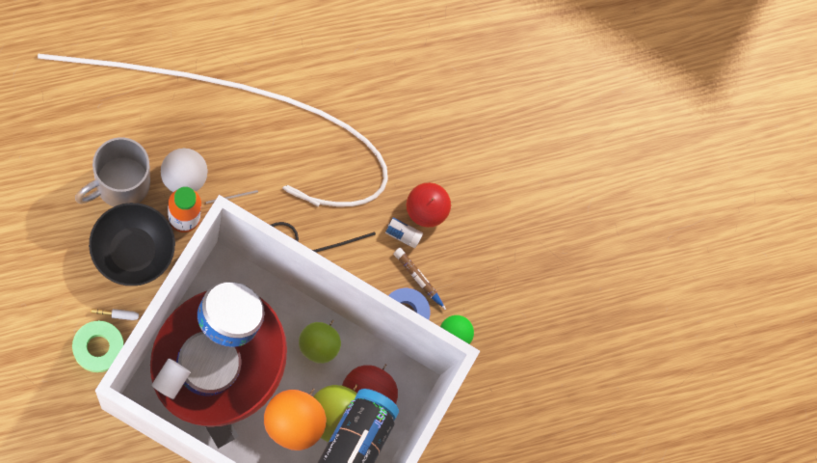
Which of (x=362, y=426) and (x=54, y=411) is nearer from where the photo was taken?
(x=362, y=426)

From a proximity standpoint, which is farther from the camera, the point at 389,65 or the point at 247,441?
the point at 389,65

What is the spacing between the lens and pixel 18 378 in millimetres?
2270

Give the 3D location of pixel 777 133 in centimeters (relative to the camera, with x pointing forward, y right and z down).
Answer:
(251.3, 56.8, -15.1)

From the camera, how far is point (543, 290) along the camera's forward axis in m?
2.406

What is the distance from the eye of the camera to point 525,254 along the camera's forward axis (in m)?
2.414

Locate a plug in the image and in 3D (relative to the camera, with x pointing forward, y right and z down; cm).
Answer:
[118,313], at (229.6, -40.9, 11.6)

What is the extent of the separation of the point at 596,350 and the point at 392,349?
30.4cm

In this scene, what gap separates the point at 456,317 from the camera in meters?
2.335

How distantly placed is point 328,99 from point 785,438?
0.843 m

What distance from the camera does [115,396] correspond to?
6.780ft

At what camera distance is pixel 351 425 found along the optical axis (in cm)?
213.0

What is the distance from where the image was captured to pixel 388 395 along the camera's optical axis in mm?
2263

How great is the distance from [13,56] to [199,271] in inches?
16.36

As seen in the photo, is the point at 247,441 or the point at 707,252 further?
the point at 707,252

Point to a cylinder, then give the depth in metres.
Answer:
(171,378), 2.149 metres

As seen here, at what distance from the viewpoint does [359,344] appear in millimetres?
2346

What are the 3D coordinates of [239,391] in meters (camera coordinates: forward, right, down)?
(2.221, -0.230, 0.217)

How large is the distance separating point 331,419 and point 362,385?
90 millimetres
